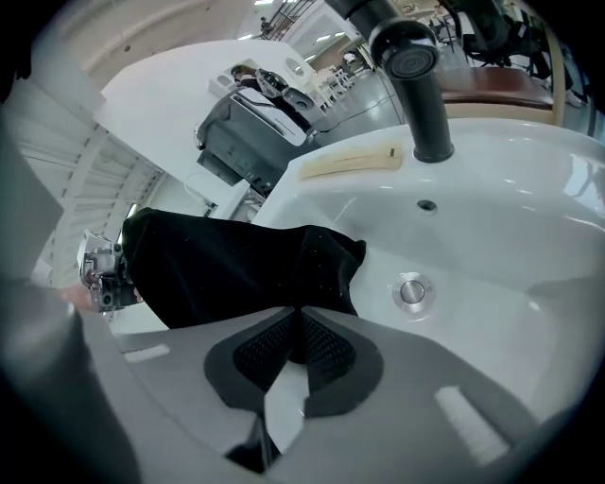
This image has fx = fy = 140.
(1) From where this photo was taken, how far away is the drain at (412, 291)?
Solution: ~174 mm
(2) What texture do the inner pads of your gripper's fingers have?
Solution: A dotted, bumpy grid
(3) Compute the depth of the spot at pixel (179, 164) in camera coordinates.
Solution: ~1245 mm
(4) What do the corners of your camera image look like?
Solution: Dark, blacked out
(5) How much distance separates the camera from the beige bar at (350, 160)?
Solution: ~193 mm
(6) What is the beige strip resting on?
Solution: The white sink's rim
